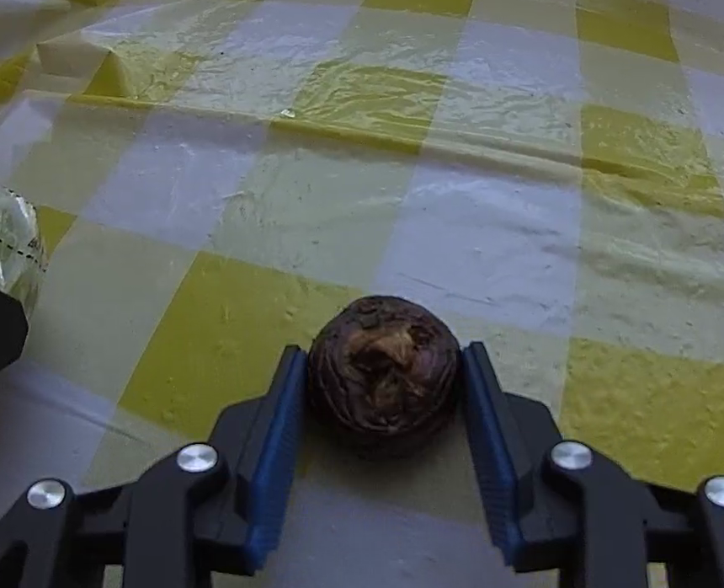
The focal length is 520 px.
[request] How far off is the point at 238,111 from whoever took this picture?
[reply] 0.194 meters.
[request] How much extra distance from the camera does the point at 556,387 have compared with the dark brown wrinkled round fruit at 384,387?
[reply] 0.021 meters.
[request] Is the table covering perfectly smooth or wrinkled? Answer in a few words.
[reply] wrinkled, with creases
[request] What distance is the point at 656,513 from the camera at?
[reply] 0.066 meters.
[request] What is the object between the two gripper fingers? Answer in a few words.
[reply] a dark brown, wrinkled round fruit
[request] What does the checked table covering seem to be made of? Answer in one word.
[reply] plastic
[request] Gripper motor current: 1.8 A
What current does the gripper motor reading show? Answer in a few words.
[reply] 1.8 A
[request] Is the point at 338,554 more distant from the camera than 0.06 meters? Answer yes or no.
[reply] Yes.
